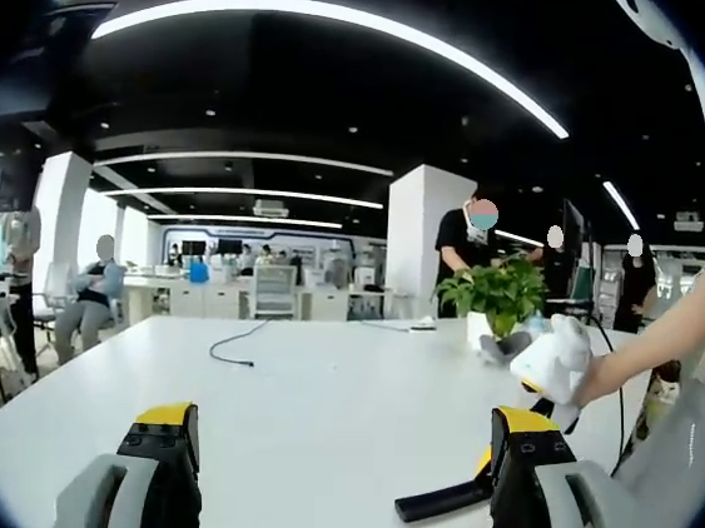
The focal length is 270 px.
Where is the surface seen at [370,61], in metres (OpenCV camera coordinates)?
(0.147, -1.649, 1.684)

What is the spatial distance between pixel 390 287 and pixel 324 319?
55.80 inches

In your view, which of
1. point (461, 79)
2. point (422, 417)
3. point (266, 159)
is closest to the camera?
point (422, 417)

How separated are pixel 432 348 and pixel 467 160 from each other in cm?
315.7

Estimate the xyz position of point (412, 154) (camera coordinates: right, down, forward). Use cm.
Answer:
(79.8, -146.4, 325.1)

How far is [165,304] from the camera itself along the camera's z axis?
9.341 feet

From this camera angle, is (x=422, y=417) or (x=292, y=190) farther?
(x=292, y=190)

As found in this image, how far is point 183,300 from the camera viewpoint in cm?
226.6

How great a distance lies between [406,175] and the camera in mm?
3798

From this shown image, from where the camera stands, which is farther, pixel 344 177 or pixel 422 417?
pixel 344 177

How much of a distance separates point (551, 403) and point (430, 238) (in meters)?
3.26

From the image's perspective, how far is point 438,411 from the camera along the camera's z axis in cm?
40.4

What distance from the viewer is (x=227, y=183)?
4.45 m

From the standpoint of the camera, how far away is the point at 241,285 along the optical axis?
9.220 ft

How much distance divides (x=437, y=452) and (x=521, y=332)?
1.834ft

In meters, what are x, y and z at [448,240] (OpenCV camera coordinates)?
(0.625, -0.155, 1.636)

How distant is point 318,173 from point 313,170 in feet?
0.42

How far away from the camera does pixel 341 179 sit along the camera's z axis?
446.3 centimetres

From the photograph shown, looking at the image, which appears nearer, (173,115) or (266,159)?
(173,115)

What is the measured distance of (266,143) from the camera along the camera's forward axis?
3.05 m

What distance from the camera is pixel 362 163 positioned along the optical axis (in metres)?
3.64

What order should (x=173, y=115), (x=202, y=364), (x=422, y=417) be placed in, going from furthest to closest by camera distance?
1. (x=173, y=115)
2. (x=202, y=364)
3. (x=422, y=417)

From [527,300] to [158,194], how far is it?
20.587ft
